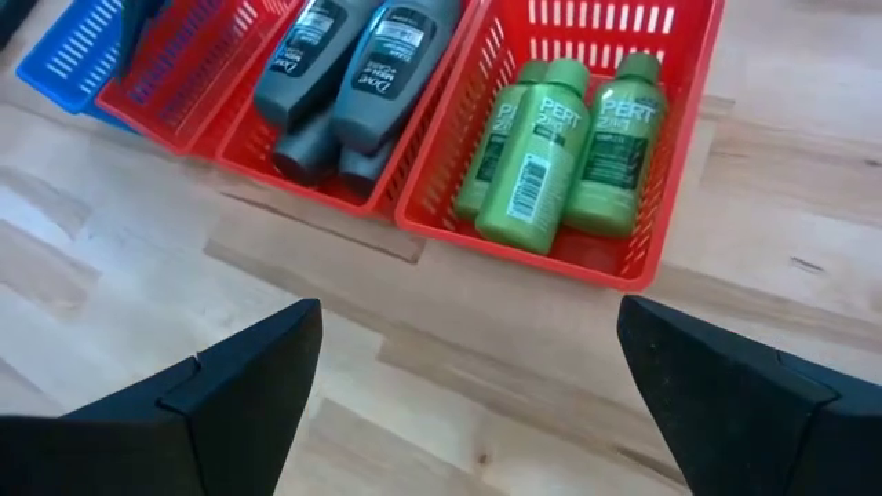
Operator: If the gripper pushed the bright green little bottle at (629, 109) sideways away from itself, which way would the bright green little bottle at (629, 109) slide, left or right, from the camera's view?
Robot: right
Operator: If you were moving the blue basket at (69, 66) instead, would you move it right or left, as the camera sees it, to put it dead centre?
Robot: right
Operator: If the picture stays fixed, which way must the frame move to put the bright green little bottle at (629, 109) in the centre, left or right?
Robot: right
